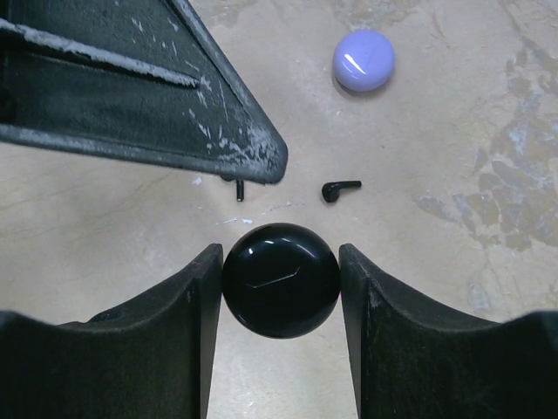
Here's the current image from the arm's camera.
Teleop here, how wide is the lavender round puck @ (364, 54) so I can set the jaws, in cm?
4.8 cm
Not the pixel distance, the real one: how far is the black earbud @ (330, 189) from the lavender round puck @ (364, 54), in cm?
11.0 cm
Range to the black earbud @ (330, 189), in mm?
269 mm
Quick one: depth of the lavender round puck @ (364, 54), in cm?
26.7 cm
